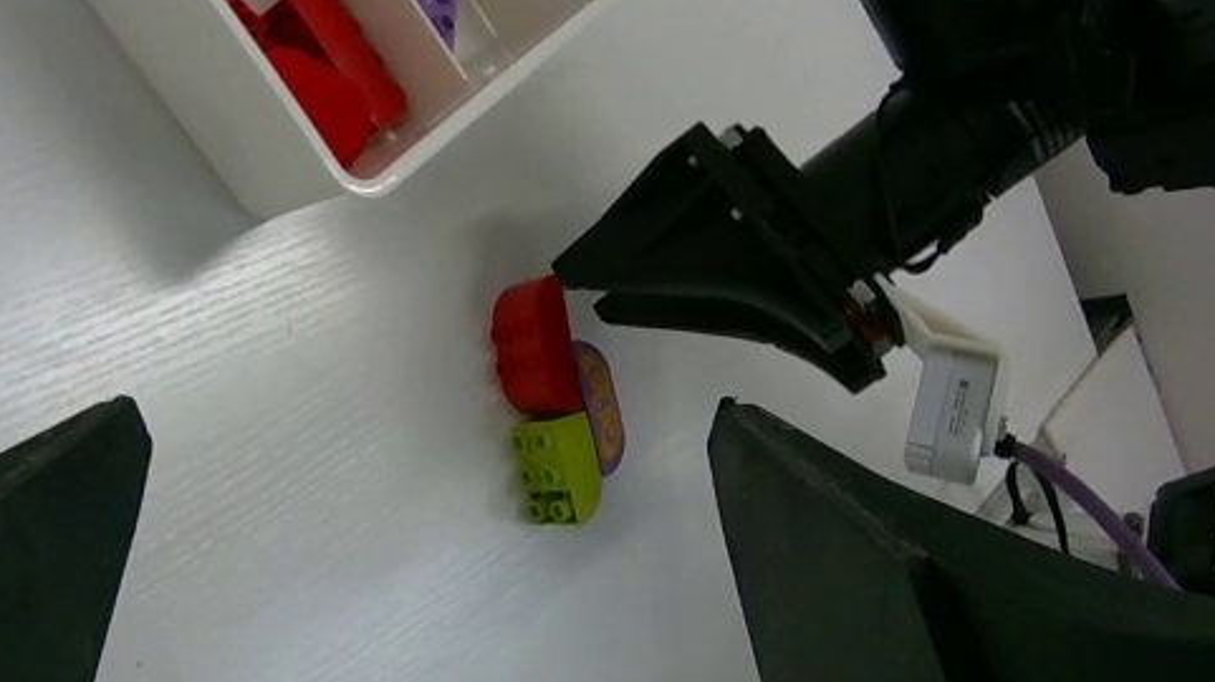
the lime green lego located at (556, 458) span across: 3.4 cm
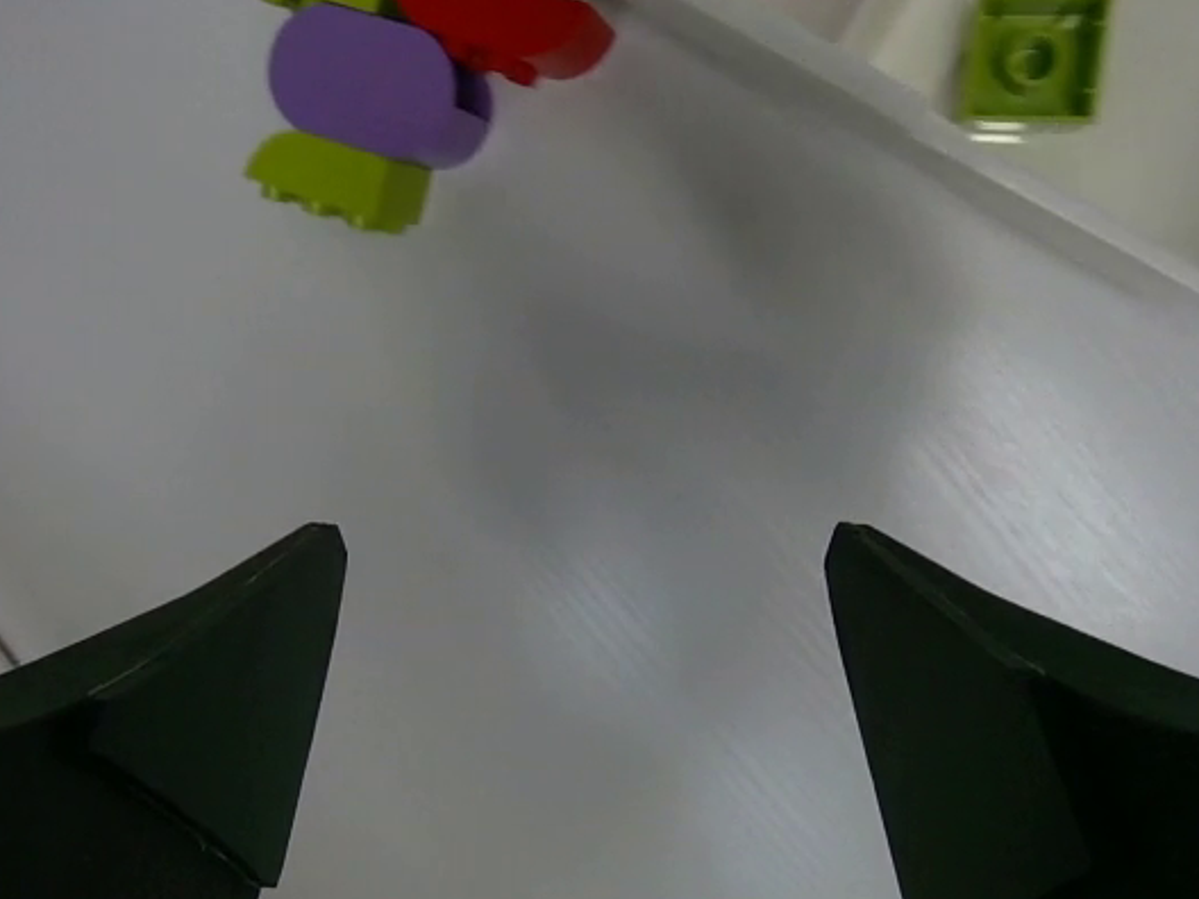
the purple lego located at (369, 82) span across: 3.7 cm
